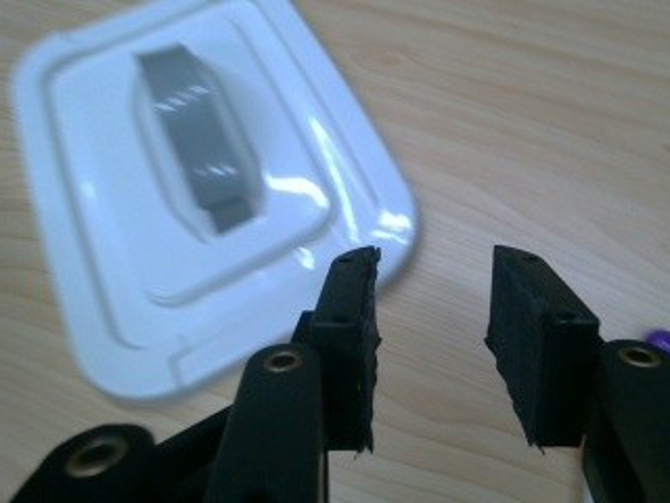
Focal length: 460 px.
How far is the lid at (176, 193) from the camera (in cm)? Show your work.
Physical span ~ 17.2 cm
Edges: (42, 238), (373, 128)
Span in the image = sqrt((373 - 42)**2 + (238 - 128)**2) = 349 px
Distance = focal length * physical span / span in the image = 460 * 17.2 / 349 = 22.7 cm
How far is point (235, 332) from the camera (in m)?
0.200
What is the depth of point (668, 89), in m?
0.247
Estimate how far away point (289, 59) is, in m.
0.259
